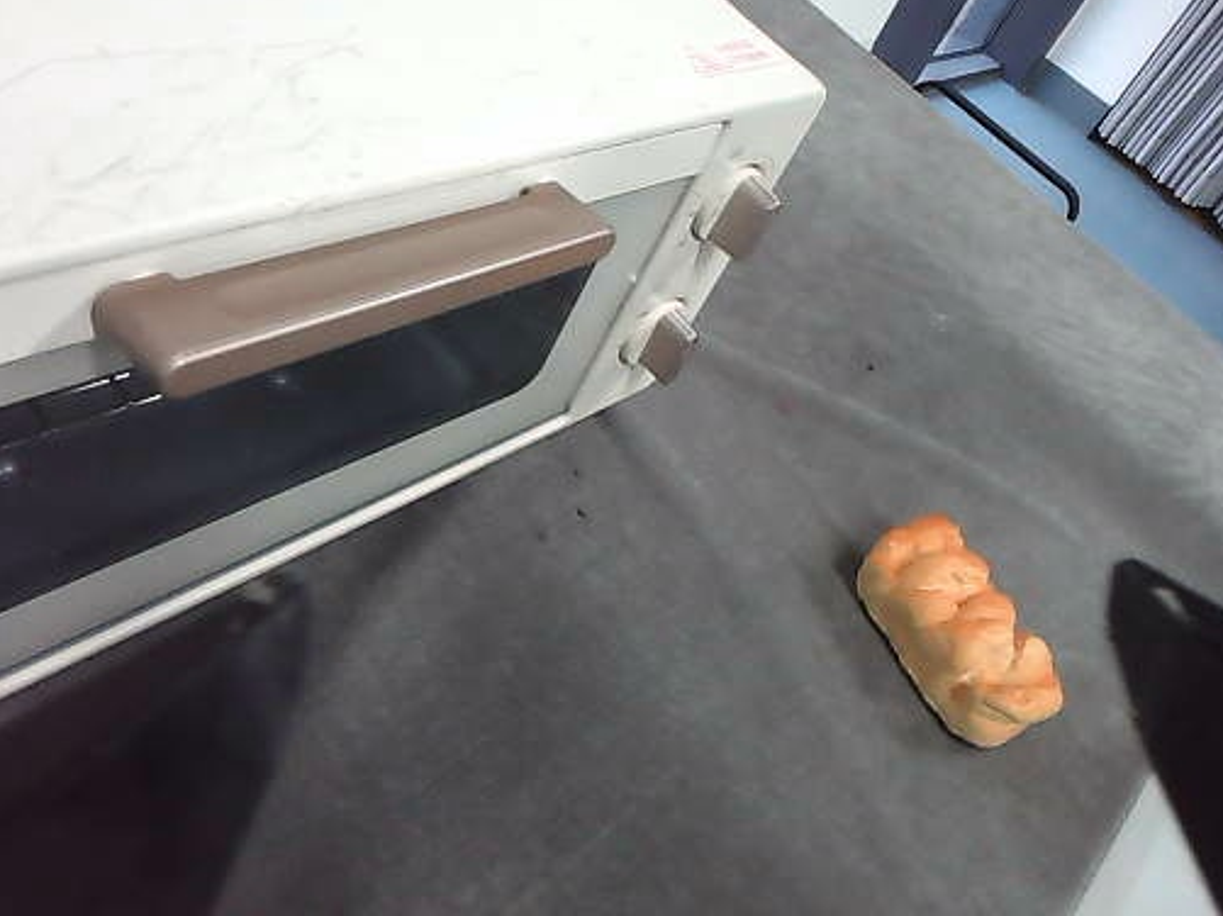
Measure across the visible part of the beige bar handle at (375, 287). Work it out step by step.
Actual size ≈ 13.4 cm
Edge pixels: (113, 349), (613, 231)
Size in pixels = sqrt((613 - 113)^2 + (349 - 231)^2) = 514 px
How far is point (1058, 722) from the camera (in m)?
0.54
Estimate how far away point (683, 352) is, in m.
0.47
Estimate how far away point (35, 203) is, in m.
0.22
